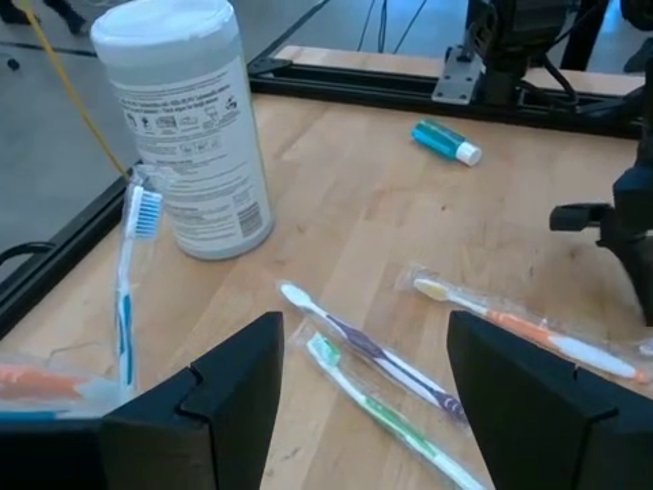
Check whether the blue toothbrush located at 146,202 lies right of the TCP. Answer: No
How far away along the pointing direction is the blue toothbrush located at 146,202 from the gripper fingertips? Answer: 14.4 cm
